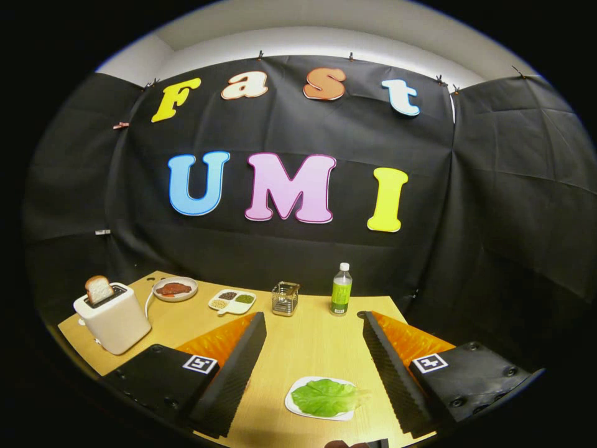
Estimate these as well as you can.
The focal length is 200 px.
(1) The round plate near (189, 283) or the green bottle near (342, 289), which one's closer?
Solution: The green bottle is closer to the camera.
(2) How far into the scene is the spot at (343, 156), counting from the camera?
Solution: I'd say 0.767 meters.
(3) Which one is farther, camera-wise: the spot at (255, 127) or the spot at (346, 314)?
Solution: The spot at (255, 127).
